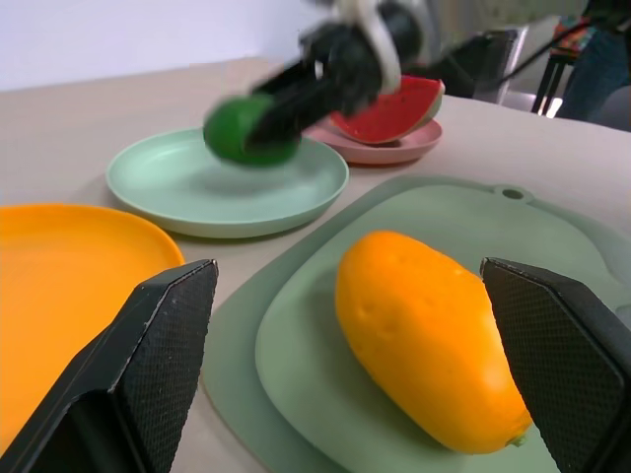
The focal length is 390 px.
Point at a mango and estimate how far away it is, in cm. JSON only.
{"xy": [429, 340], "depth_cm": 13.5}
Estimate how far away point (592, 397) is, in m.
0.062
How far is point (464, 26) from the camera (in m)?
0.262
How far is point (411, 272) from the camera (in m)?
0.158
